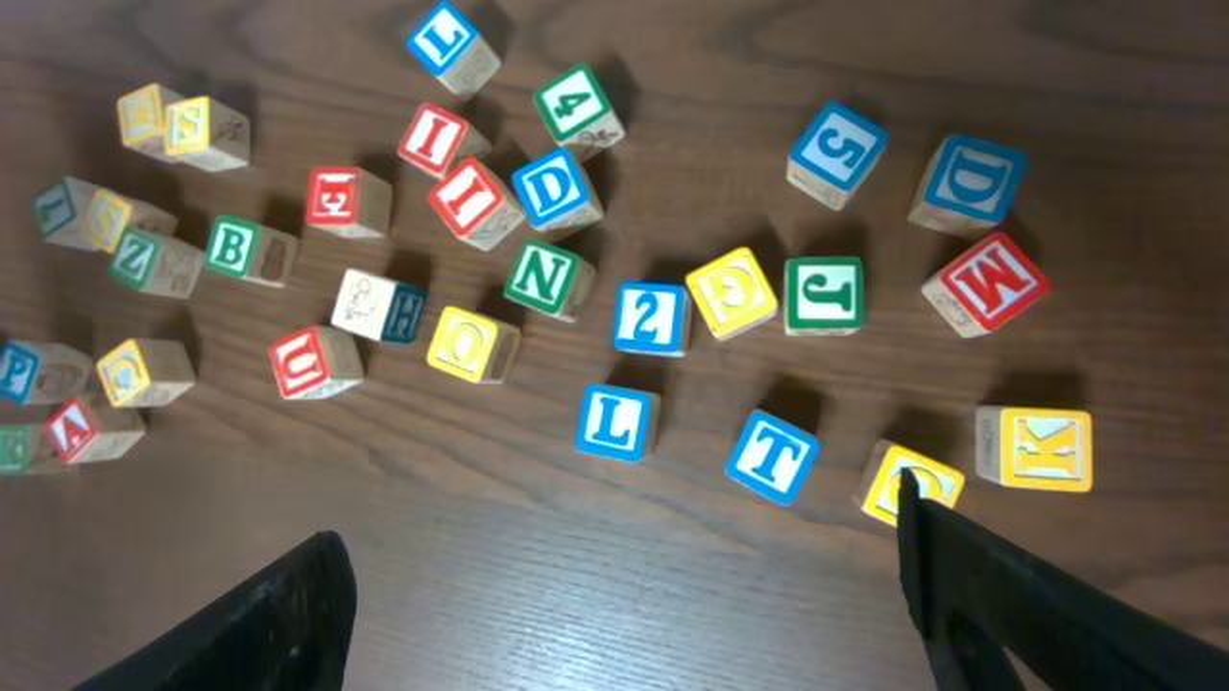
So how far away from us is the blue-lettered cube at [838, 150] in this picture? Round it.
10 inches
Give me the range from the camera to the yellow block at [732, 288]. Round it.
10 inches
